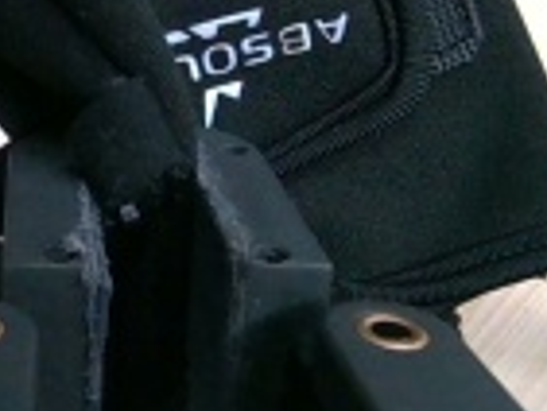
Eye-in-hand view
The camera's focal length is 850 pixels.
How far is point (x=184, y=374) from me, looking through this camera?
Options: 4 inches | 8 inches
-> 4 inches
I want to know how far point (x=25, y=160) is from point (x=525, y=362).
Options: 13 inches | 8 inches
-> 13 inches
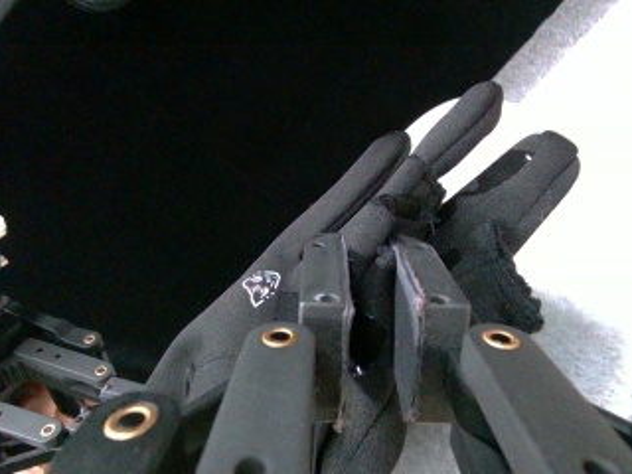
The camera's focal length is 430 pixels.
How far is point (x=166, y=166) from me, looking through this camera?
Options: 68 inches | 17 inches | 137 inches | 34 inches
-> 34 inches
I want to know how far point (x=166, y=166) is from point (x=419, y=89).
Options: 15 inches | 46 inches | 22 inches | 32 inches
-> 22 inches
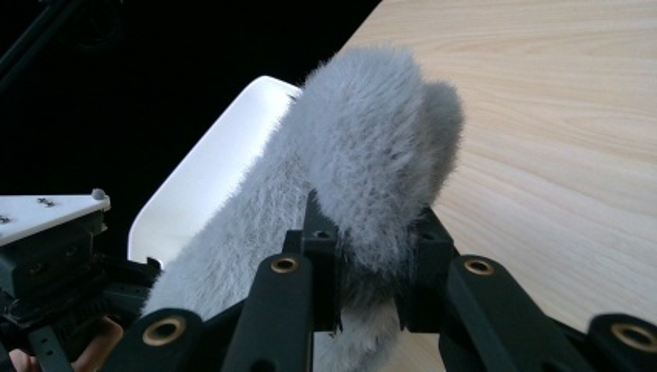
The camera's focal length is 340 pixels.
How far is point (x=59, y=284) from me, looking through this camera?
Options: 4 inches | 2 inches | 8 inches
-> 8 inches
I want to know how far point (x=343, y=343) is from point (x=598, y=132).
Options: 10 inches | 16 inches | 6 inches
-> 10 inches
